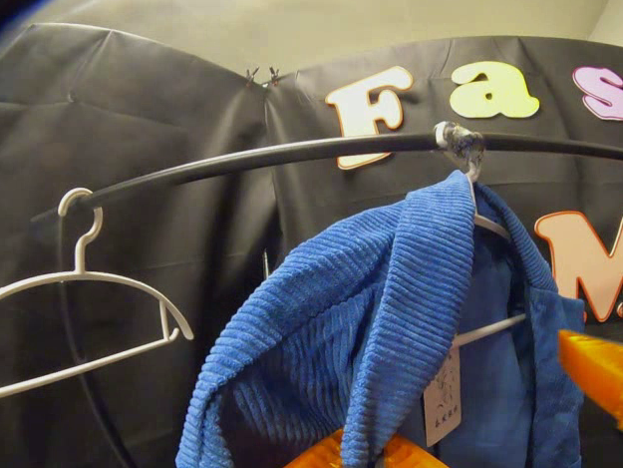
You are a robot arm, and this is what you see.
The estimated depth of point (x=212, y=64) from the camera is 81.7 cm.
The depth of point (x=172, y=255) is 62.7 cm.
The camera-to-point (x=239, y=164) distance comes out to 23.1 cm.
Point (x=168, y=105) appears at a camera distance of 67.3 cm.
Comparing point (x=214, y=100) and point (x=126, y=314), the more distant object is point (x=214, y=100).
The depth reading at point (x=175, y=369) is 55.5 cm.
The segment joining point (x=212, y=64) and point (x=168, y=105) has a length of 27.3 cm.
